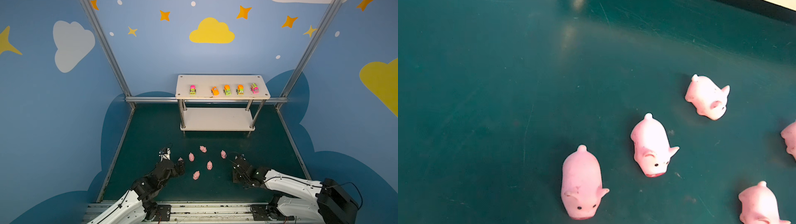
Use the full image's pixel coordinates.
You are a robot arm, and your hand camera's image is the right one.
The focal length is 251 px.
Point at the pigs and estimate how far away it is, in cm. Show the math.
Location: (581, 187)
Opposite edges: (560, 191), (600, 175)
Span in pixels = √((600 − 560)² + (191 − 175)²) = 43 px
Real span ≈ 3.1 cm
Distance from the camera = focal length × real span / span in pixels = 251 × 3.1 / 43 = 18.1 cm
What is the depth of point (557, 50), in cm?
24.5
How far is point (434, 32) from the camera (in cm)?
21.1
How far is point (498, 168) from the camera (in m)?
0.19
